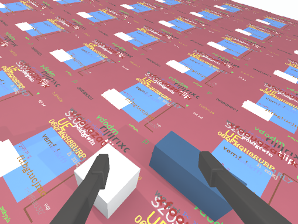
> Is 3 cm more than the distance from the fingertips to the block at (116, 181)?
Nope.
